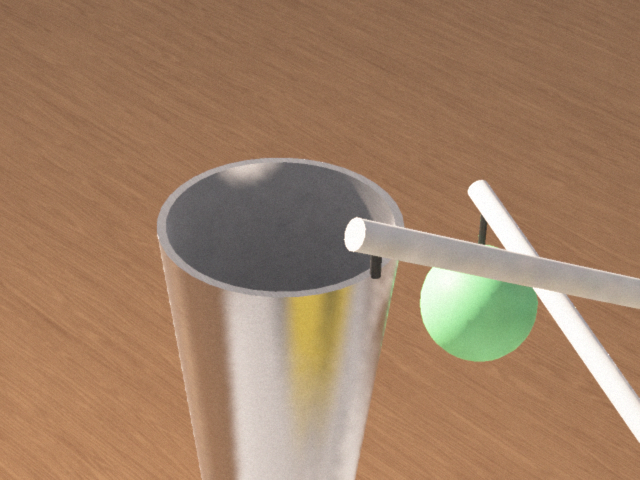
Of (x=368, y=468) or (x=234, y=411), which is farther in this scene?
(x=368, y=468)

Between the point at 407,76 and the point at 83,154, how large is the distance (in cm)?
65.1

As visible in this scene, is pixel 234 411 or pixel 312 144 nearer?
pixel 234 411

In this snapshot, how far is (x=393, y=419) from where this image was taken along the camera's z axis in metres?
2.239

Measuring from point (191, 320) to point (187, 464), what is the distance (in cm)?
165.0

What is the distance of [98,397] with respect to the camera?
2.263 meters

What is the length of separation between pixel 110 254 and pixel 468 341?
1.834 m

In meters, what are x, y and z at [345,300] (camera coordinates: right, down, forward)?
(0.008, 0.020, 0.519)

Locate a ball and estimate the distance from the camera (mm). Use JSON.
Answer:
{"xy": [476, 314], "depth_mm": 752}

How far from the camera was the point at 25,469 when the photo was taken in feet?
7.020

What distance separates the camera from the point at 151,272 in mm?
2511

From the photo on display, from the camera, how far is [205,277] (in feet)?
1.697

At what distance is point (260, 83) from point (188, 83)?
135 mm

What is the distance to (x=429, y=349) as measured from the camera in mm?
2368

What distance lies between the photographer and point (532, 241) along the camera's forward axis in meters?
2.604

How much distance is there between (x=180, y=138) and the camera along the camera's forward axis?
2842mm

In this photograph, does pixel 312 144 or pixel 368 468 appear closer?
pixel 368 468

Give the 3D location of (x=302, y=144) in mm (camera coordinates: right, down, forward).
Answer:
(-31, -169, 2834)
